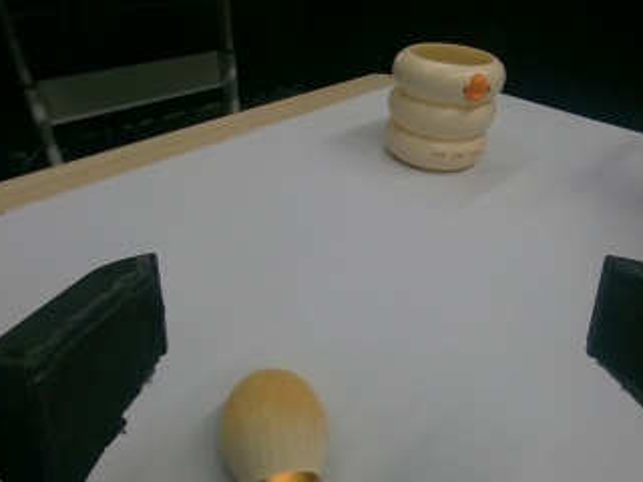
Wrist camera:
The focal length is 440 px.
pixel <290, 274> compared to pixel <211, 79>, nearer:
pixel <290, 274>
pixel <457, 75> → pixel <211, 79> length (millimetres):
1671
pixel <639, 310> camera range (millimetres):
67
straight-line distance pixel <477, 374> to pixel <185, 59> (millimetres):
1780
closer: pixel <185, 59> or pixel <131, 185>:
pixel <131, 185>
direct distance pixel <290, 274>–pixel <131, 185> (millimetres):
177
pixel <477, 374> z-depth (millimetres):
237
